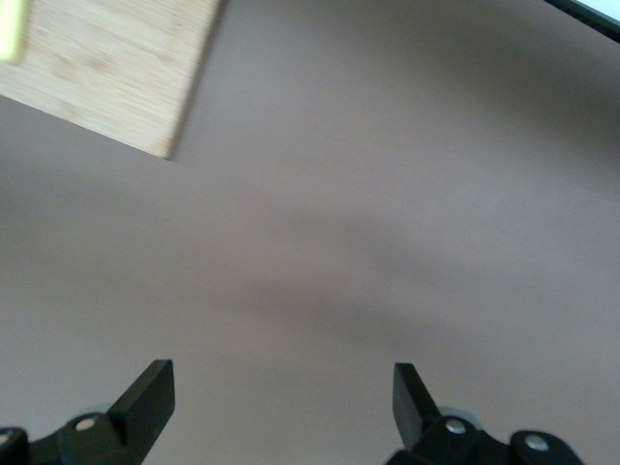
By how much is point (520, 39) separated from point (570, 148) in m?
0.136

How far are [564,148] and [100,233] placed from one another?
0.529m

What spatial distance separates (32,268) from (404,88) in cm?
44.9

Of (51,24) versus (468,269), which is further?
(468,269)

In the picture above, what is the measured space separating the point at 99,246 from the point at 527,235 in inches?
19.42

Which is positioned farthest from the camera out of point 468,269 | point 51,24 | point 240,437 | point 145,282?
point 240,437

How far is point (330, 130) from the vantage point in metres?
0.400

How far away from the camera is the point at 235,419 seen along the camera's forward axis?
47.3 cm

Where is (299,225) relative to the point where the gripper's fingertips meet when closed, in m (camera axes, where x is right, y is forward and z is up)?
(-0.003, 0.257, 0.070)

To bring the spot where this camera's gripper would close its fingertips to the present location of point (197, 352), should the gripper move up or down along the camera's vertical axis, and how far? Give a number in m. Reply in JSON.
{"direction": "down", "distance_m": 0.082}

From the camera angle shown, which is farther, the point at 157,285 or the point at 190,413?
the point at 190,413

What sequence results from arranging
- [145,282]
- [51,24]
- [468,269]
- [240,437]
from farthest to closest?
1. [240,437]
2. [468,269]
3. [145,282]
4. [51,24]

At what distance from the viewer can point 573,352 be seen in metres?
0.491

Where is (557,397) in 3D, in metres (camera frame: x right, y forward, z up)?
(0.334, 0.507, -0.223)

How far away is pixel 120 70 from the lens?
35.8cm

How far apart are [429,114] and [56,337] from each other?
0.490 meters

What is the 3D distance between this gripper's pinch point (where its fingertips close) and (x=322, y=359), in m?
0.315

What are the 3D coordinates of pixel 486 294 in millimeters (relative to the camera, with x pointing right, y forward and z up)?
(215, 460, -74)

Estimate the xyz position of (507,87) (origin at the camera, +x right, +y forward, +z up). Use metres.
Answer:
(0.212, 0.405, 0.159)

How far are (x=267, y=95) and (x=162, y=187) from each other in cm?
14.8

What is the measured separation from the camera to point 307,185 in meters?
0.411

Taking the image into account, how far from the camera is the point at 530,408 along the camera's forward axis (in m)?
0.507

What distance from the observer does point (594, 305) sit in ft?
1.567

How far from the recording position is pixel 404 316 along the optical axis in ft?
1.503

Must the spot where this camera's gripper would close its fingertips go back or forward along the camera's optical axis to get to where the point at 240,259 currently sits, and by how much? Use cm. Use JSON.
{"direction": "forward", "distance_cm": 26.1}

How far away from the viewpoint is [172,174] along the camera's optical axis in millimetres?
397

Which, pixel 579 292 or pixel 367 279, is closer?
pixel 367 279
